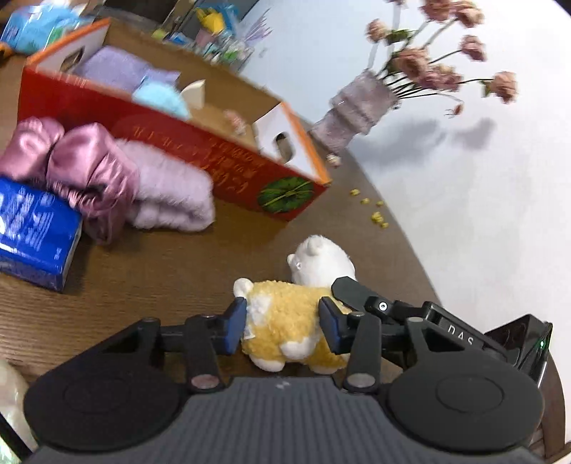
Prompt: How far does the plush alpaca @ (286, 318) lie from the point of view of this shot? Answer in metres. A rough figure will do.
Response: Measured from the camera, the plush alpaca @ (286, 318) is 0.14 m away.

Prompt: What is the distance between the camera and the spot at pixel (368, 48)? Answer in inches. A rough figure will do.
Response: The spot at pixel (368, 48) has a depth from the camera of 35 in.

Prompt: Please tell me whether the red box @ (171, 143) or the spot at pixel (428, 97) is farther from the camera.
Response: Between the spot at pixel (428, 97) and the red box @ (171, 143), the one that lies farther from the camera is the spot at pixel (428, 97).

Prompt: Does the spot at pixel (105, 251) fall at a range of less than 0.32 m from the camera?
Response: Yes

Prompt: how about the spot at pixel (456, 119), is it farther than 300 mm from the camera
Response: Yes

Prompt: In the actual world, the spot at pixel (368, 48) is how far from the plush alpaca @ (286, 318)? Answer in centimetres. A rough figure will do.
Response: The vector from the spot at pixel (368, 48) to the plush alpaca @ (286, 318) has a length of 120 cm.

